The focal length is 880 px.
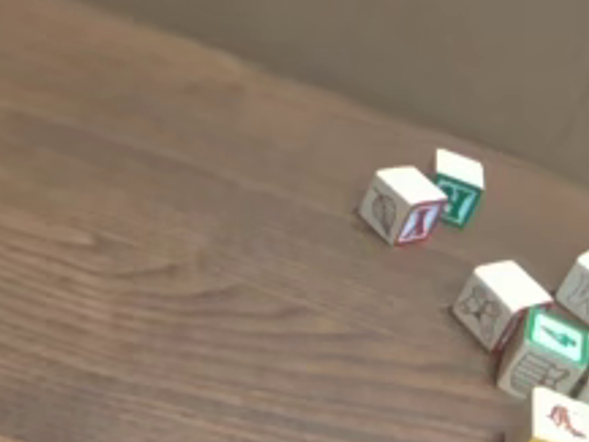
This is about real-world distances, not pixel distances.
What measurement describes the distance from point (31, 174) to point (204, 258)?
0.307 feet

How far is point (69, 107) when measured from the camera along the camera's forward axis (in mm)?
488

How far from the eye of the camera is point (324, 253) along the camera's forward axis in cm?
45.1

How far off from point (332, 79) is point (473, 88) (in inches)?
3.95

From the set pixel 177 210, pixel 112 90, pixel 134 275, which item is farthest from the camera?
pixel 112 90

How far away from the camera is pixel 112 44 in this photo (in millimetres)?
571

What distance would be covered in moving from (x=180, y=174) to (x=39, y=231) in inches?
3.80

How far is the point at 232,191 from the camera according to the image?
470mm

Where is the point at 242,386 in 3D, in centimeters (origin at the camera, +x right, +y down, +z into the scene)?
(-2.0, 6.5, 35.3)

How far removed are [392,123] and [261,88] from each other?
3.74 inches

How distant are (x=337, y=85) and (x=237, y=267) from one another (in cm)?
25.4

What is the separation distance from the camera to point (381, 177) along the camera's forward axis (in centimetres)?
47.5

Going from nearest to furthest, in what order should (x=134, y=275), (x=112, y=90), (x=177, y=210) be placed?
1. (x=134, y=275)
2. (x=177, y=210)
3. (x=112, y=90)

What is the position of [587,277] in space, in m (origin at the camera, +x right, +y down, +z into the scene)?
(0.155, 0.030, 0.465)

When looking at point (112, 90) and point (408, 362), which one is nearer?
point (408, 362)

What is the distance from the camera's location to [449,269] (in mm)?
475

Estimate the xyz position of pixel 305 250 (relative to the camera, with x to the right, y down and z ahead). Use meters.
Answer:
(0.006, 0.015, 0.446)

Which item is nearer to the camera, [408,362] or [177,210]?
[408,362]

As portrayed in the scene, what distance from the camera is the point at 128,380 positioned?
1.105ft

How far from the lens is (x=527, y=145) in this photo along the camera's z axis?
63.2 centimetres

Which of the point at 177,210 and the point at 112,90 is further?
the point at 112,90

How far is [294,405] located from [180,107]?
0.237 meters

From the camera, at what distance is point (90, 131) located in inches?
18.65
